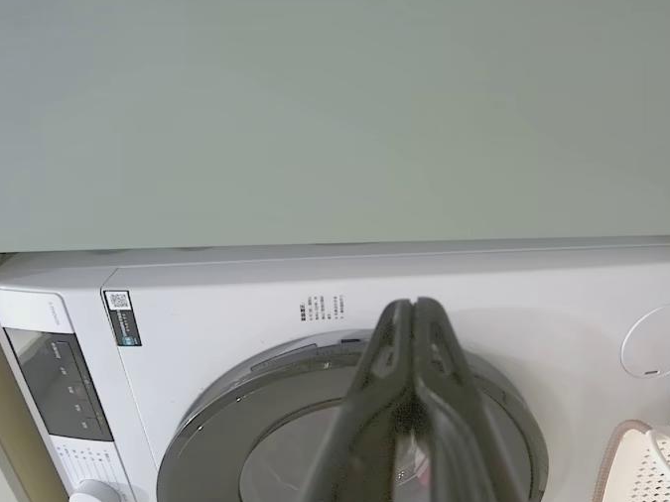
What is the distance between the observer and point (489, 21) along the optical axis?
1.473 feet

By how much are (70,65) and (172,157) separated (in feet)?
0.358

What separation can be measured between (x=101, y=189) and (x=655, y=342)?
0.666 metres

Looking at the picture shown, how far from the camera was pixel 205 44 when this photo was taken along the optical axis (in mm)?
461

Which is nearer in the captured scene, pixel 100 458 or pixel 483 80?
pixel 483 80

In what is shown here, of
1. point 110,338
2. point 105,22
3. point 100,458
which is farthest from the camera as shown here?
point 100,458

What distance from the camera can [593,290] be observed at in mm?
540

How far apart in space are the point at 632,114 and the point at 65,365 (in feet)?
2.232

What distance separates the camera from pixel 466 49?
0.458 metres

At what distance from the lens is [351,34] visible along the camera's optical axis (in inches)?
17.96

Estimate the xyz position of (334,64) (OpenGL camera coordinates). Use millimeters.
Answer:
(0, 172, -466)

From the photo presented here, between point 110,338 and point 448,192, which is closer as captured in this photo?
point 448,192

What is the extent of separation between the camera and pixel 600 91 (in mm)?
468

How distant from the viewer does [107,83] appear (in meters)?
0.473

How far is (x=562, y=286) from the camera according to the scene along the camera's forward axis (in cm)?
53.7

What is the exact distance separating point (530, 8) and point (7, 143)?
1.640 feet

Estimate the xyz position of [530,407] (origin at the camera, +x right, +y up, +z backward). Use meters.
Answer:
(0.259, -0.209, -0.606)

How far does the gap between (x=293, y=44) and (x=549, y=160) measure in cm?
28.1

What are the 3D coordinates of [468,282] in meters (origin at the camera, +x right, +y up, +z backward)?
(0.150, -0.036, -0.533)

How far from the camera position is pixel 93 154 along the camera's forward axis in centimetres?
49.6

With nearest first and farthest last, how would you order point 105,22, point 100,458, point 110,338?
point 105,22, point 110,338, point 100,458

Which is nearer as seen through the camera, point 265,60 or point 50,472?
point 265,60

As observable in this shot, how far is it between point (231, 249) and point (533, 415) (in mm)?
407
